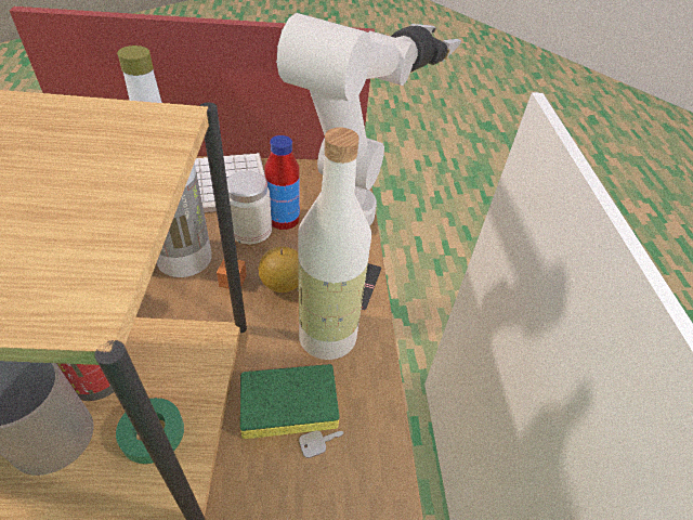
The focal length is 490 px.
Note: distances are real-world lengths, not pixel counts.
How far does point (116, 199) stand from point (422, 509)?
4.192 ft

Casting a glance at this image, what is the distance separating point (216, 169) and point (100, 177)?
0.402 ft

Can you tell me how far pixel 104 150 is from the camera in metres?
0.366

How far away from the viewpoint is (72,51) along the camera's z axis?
899 mm

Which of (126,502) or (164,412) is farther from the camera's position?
(164,412)

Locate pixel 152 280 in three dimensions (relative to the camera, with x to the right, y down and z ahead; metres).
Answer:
(-0.267, 0.028, 0.694)

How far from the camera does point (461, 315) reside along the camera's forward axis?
121.9 centimetres

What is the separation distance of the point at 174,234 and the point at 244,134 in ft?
1.511

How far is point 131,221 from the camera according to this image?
1.045ft

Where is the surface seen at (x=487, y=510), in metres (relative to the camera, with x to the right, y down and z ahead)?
(0.304, 0.536, 1.047)

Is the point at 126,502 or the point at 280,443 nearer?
the point at 126,502

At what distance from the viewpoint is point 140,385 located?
27.9 centimetres

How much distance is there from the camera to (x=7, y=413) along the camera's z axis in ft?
1.660

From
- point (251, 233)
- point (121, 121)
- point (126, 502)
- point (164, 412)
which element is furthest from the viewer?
point (251, 233)

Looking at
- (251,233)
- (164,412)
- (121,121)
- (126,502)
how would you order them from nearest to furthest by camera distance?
(121,121), (126,502), (164,412), (251,233)

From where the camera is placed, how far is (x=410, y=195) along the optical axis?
2.237m

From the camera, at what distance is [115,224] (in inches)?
12.42

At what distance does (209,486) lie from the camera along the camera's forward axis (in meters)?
0.511

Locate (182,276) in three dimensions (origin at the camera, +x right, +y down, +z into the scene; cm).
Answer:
(-22.7, 2.3, 70.0)

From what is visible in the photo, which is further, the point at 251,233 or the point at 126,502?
the point at 251,233

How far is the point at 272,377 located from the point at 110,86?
27.33 inches

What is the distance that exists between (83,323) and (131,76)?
1.109ft

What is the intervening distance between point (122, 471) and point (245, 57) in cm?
71.9
